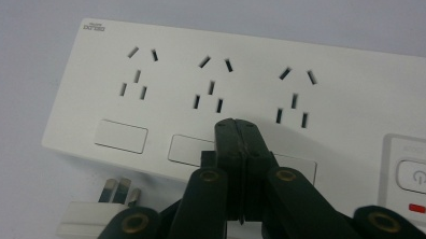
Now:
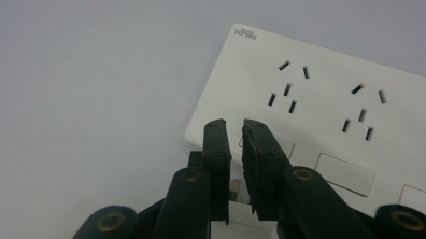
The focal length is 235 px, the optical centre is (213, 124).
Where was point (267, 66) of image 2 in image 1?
[116, 56]
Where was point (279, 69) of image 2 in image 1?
[128, 57]
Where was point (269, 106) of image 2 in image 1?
[121, 96]
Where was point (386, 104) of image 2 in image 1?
[233, 72]
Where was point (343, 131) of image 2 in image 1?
[195, 108]
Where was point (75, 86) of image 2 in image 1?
out of view
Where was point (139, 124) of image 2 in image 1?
[16, 141]
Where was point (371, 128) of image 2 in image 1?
[221, 99]
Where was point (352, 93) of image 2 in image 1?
[200, 67]
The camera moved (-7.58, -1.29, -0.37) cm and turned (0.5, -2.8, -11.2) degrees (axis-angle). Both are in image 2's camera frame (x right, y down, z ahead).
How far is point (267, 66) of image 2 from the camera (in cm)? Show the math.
In image 1: (116, 56)
Lens distortion: small
Corrected for the turn = (116, 56) rotated by (-0.5, 2.8, 11.2) degrees = (144, 43)
Shift in x = 144 - 267 = -123 px
Pixels from centre = 144 - 213 = -69 px
Depth = (focal length * move right - pixels from centre * move ahead) / shift = (235 * (-7.58) - (-69) * (-0.37)) / (-123) = (-1781.3 - 25.53) / (-123) = -1806.83 / (-123) = 14.7 cm
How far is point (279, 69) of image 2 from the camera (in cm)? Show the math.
In image 1: (128, 57)
Lens distortion: small
Corrected for the turn = (128, 57) rotated by (-0.5, 2.8, 11.2) degrees = (155, 46)
Shift in x = 155 - 279 = -124 px
Pixels from centre = 155 - 213 = -58 px
Depth = (focal length * move right - pixels from centre * move ahead) / shift = (235 * (-7.58) - (-58) * (-0.37)) / (-124) = (-1781.3 - 21.46) / (-124) = -1802.76 / (-124) = 14.5 cm
